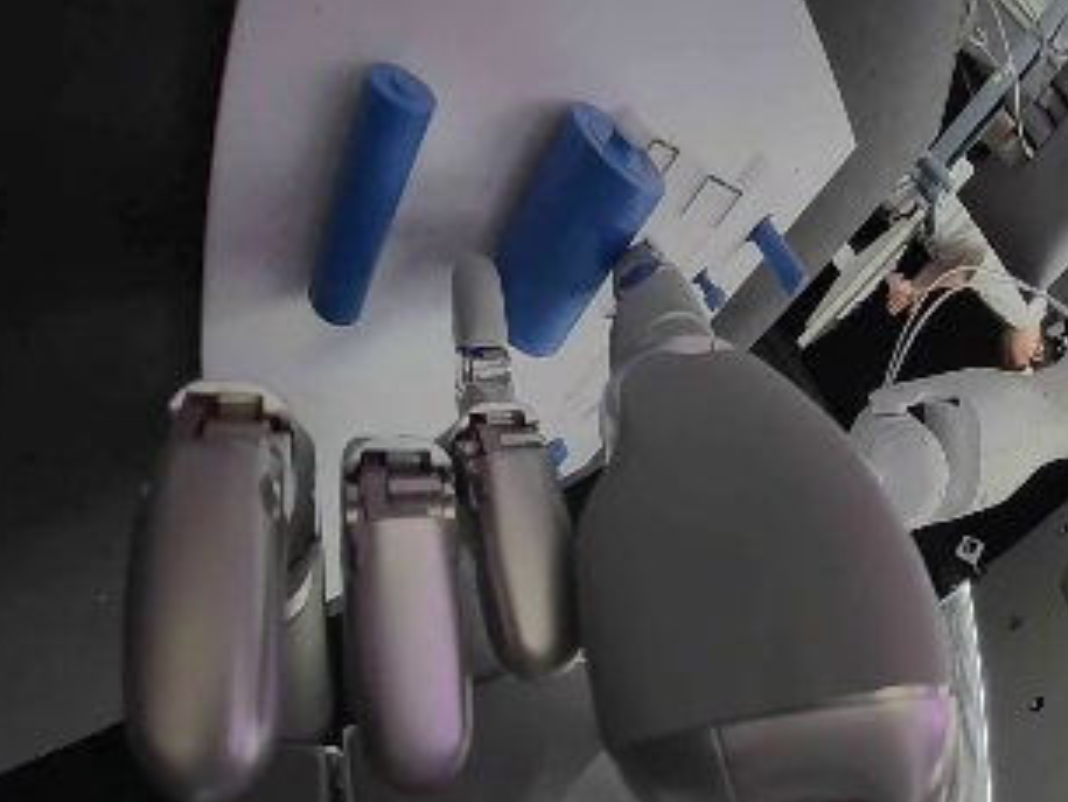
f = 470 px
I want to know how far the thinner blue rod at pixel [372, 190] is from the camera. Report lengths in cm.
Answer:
That's 8.3 cm.
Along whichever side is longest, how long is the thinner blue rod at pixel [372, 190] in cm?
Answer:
My estimate is 4.9 cm.
